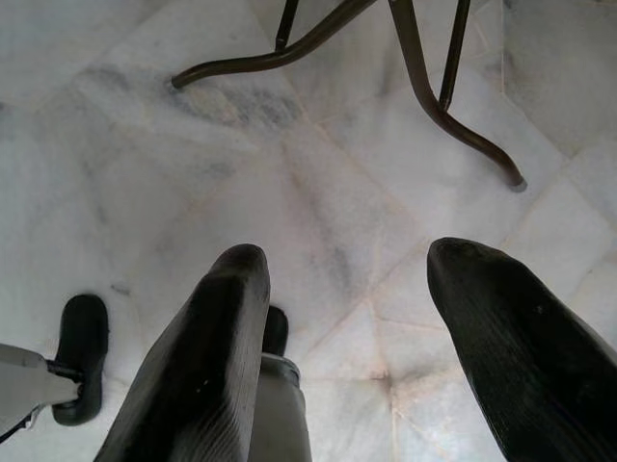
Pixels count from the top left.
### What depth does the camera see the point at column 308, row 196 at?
approx. 0.664m

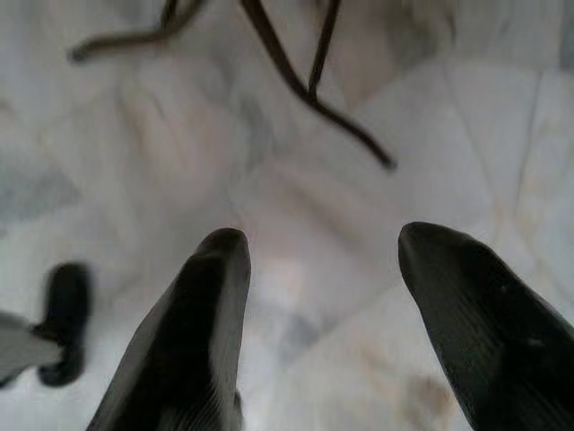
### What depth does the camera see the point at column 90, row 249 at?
approx. 0.625m

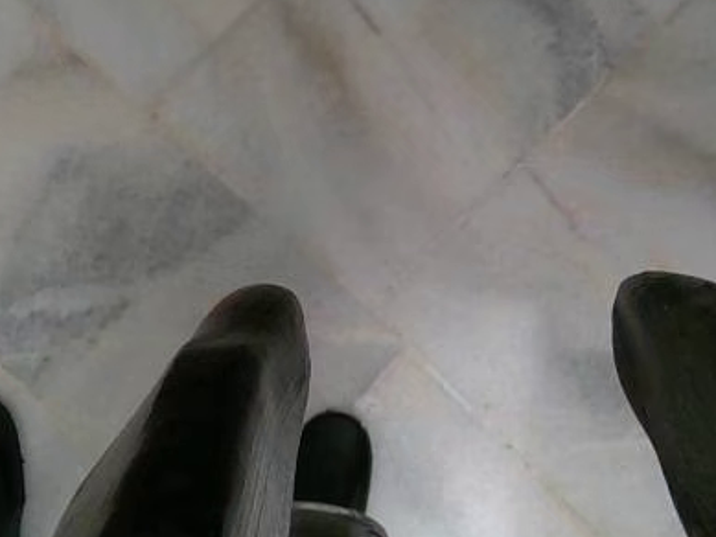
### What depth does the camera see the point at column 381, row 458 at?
approx. 0.637m

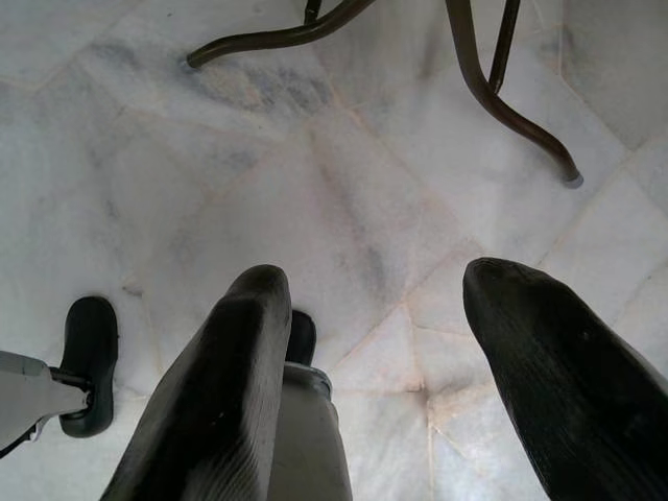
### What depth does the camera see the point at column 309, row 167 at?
approx. 0.649m

